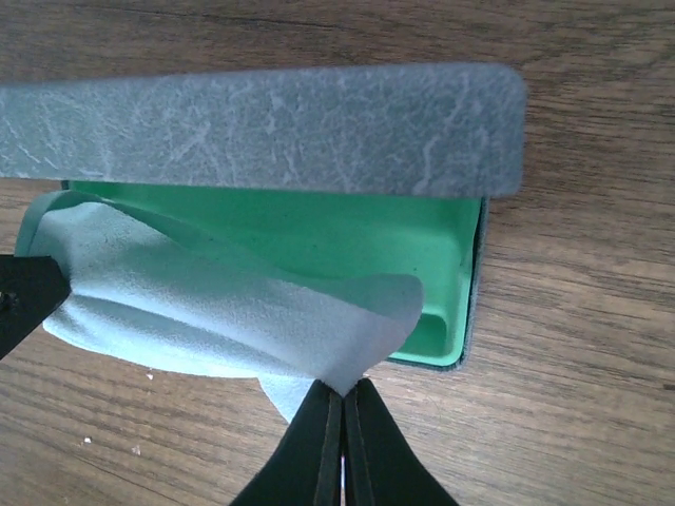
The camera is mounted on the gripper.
**Question:** Seen from the camera, which is farther off, pixel (x=24, y=22) or pixel (x=593, y=482)?
**Answer:** pixel (x=24, y=22)

**Question:** Seen from the camera, which is farther off, pixel (x=495, y=234) or pixel (x=302, y=320)?
**Answer:** pixel (x=495, y=234)

**Question:** Seen from the camera, which is farther off, pixel (x=123, y=177) or pixel (x=351, y=370)?
**Answer:** pixel (x=351, y=370)

**Question:** In this picture, how far from the camera is pixel (x=611, y=399) in centimeters?
**Answer:** 13.1

**Question:** What's the spatial distance between pixel (x=24, y=22) and pixel (x=351, y=370) in centimeters?
**Answer:** 20.1

